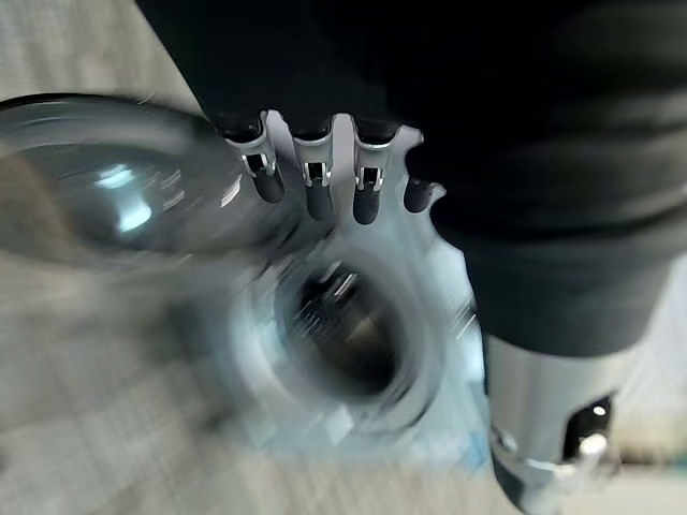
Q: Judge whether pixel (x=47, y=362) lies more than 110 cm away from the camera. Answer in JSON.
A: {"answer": false}
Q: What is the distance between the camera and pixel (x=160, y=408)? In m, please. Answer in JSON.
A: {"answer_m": 0.734}
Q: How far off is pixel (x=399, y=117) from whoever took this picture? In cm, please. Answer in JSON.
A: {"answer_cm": 6.6}
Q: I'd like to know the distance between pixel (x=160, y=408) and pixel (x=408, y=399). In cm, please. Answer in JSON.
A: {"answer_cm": 54.6}
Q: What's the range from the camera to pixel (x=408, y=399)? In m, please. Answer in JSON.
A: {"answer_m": 0.551}
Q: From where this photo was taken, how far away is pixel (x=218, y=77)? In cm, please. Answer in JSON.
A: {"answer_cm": 8.2}
